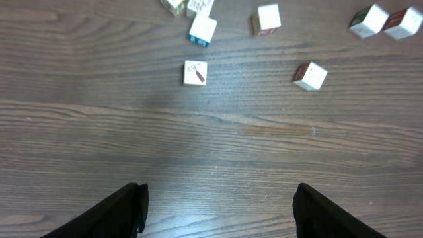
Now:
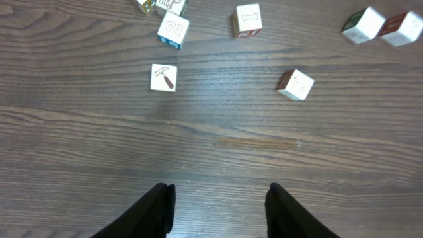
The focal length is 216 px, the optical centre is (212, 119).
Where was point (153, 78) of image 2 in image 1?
[186, 73]
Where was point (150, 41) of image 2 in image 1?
[179, 41]
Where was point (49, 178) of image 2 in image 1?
[91, 167]
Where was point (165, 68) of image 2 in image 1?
[197, 64]
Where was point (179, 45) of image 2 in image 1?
[207, 43]
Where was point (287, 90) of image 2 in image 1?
[303, 81]
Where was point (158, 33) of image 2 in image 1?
[190, 33]
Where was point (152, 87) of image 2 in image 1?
[185, 81]
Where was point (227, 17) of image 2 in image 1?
[248, 17]
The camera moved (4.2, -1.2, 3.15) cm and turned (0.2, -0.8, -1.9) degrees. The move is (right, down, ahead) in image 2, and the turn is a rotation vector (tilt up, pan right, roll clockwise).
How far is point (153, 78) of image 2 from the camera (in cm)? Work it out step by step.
Same point in image 1: (186, 73)
Lens distortion: small
Without the rotation = (186, 73) rotated by (-0.2, 0.8, 1.9) degrees = (191, 73)
Parallax in x = 191 - 153 = 38 px
Pixels from centre = 191 - 212 = -21 px
Depth = (focal length * move right - pixels from centre * move ahead) / parallax = (216 * 4.2 - (-21) * 3.15) / 38 = (907.2 - (-66.15)) / 38 = 973.35 / 38 = 25.6 cm
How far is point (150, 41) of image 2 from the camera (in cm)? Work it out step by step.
Same point in image 1: (179, 41)
Lens distortion: small
Without the rotation = (179, 41) rotated by (-0.2, 0.8, 1.9) degrees = (185, 41)
Parallax in x = 185 - 150 = 35 px
Pixels from centre = 185 - 212 = -27 px
Depth = (focal length * move right - pixels from centre * move ahead) / parallax = (216 * 4.2 - (-27) * 3.15) / 35 = (907.2 - (-85.05)) / 35 = 992.25 / 35 = 28.4 cm
